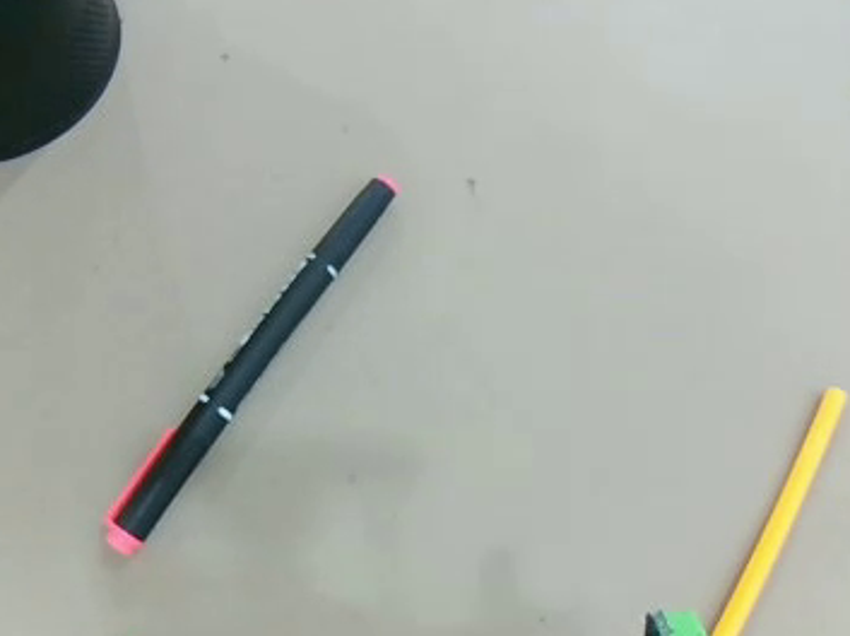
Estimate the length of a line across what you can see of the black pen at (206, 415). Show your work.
Physical size ≈ 13.0 cm
Edges: (111, 546), (378, 179)
Size in the image = sqrt((378 - 111)^2 + (546 - 179)^2) = 454 px
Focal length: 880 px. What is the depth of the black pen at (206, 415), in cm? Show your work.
Distance from the camera = focal length * physical size / size in the image = 880 * 13.0 / 454 = 25.2 cm
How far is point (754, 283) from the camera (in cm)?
27.2
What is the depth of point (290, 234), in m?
0.252
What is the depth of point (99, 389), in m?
0.241
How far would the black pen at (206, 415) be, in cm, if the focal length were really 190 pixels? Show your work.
Distance from the camera = focal length * physical size / size in the image = 190 * 13.0 / 454 = 5.4 cm
